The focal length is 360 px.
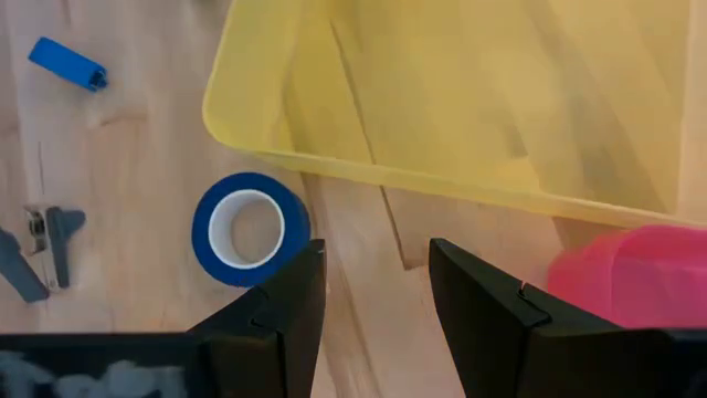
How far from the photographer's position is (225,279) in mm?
188

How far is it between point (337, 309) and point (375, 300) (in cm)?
2.2

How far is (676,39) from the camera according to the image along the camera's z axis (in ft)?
0.69

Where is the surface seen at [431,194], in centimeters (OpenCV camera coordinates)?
(4.6, -0.2, 20.9)

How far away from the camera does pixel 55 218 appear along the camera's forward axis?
22.2 centimetres

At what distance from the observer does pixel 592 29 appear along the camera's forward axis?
0.22m

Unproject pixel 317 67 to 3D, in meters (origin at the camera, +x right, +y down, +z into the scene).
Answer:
(-0.022, -0.082, 0.229)

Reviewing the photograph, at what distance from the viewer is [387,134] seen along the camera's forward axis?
8.55 inches

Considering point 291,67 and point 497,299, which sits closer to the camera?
point 497,299

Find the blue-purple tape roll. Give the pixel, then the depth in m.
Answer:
(249, 226), 0.216 m

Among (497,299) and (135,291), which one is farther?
(135,291)

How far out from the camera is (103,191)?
0.23 metres

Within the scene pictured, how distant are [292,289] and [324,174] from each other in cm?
14.3

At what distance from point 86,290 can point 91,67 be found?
0.456 feet

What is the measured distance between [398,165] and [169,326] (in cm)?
16.5

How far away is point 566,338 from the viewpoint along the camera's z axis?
0.06m

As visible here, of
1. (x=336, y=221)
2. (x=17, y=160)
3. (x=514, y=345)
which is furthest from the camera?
(x=17, y=160)

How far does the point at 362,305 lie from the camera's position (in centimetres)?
20.3
